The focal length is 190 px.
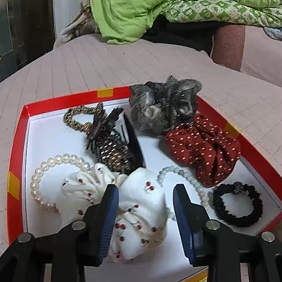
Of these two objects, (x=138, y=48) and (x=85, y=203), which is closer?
(x=85, y=203)

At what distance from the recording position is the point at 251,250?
5.9 cm

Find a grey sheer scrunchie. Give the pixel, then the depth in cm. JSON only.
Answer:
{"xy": [163, 105], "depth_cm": 22.3}

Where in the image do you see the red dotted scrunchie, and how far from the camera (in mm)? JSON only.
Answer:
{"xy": [204, 151], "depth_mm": 179}

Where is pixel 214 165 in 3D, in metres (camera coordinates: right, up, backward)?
(0.075, -0.025, -0.178)

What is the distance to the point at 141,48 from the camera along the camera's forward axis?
1.736ft

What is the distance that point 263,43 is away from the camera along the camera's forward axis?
0.482 metres

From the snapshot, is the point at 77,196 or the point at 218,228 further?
the point at 77,196

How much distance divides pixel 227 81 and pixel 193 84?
0.885ft

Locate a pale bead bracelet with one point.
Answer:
[187,178]

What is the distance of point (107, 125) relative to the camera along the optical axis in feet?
0.596

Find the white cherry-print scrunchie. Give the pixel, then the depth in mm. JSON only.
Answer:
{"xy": [139, 212], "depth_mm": 114}

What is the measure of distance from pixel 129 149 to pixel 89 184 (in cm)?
5.1

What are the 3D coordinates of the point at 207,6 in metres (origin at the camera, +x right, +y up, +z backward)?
(0.221, 0.459, -0.483)

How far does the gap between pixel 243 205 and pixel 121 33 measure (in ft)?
1.878

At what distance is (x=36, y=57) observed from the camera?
0.827m

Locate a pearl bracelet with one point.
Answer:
[56, 161]

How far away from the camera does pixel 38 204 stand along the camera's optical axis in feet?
0.506

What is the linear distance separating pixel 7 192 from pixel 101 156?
9.7cm

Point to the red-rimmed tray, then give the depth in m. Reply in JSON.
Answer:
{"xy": [16, 181], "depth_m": 0.153}

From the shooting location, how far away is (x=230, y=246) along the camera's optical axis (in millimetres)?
60

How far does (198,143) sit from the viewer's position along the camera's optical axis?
188 millimetres

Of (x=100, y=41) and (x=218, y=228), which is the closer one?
(x=218, y=228)
